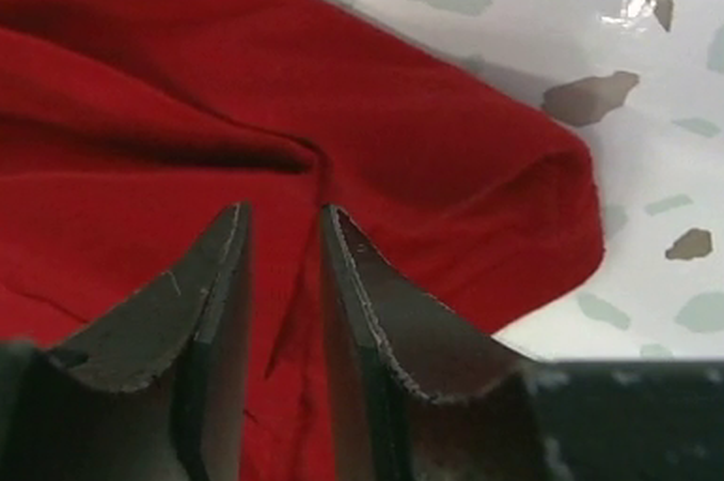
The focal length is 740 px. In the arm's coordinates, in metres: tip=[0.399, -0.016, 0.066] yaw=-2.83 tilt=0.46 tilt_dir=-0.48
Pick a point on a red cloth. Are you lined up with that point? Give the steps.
Red cloth: at (8, 98)
Spot straight below the gripper: (349, 105)
Gap right in the image ≈ -0.109 m
Gap up in the image ≈ -0.018 m
Image right, in the arm's axes = (cos(yaw), sin(yaw)) = (cos(-2.83), sin(-2.83)) = (-0.952, -0.307)
Image up, in the arm's axes = (-sin(yaw), cos(yaw)) = (0.307, -0.952)
Move = gap right × image right + gap up × image up = -0.109 × (-0.952, -0.307) + (-0.018) × (0.307, -0.952) = (0.098, 0.051) m
New position = tip + move = (0.399, -0.016) + (0.098, 0.051) = (0.497, 0.035) m
Distance to move = √(0.098² + 0.051²) = 0.110 m
Lined up (within 0.02 m)? 0.110 ≥ 0.02, so no
